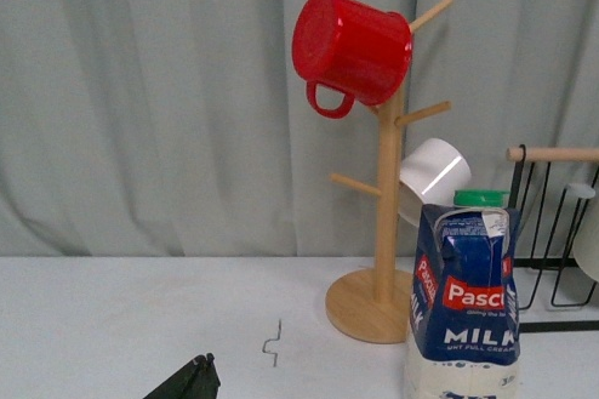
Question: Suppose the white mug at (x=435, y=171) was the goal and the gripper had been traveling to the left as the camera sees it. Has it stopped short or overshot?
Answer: Overshot

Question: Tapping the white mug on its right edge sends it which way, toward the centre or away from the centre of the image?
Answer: Toward the centre

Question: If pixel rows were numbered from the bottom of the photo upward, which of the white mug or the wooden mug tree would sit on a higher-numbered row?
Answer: The white mug

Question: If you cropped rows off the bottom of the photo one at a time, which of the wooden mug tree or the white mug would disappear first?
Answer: The wooden mug tree

